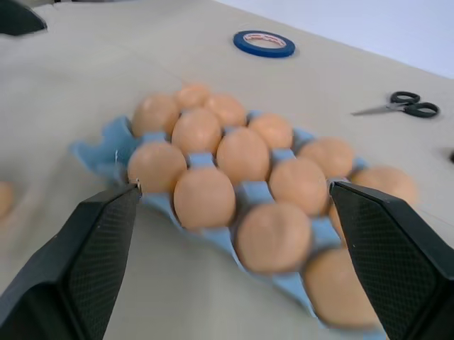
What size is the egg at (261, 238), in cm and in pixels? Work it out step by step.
Physical span ≈ 4.5 cm
Edges: (235, 238), (311, 238)
Span in the image = 311 − 235 = 76 px
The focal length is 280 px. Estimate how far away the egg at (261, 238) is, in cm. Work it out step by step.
Distance = focal length × physical span ÷ span in the image = 280 × 4.5 ÷ 76 = 16.6 cm
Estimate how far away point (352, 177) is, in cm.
21.9
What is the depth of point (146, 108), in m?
0.233
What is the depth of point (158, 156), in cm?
19.4
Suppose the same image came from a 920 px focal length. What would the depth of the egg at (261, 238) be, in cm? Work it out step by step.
Distance = focal length × physical span ÷ span in the image = 920 × 4.5 ÷ 76 = 54.5 cm
